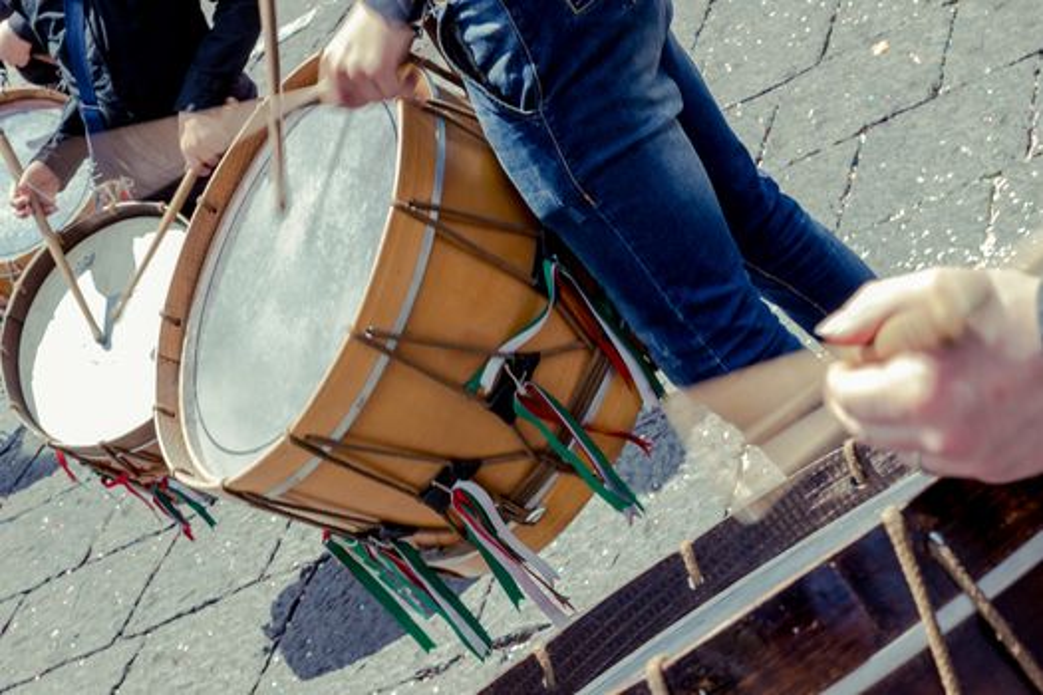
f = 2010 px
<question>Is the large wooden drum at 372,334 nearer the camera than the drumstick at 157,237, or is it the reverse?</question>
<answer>the large wooden drum</answer>
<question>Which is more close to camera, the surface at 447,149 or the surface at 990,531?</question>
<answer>the surface at 990,531</answer>
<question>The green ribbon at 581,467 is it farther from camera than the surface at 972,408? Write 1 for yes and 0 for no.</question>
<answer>1</answer>
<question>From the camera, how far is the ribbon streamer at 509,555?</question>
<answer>2.58 m</answer>
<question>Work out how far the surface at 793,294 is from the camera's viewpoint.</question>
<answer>2.64 m</answer>
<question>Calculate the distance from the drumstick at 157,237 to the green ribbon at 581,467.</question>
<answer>0.78 m</answer>
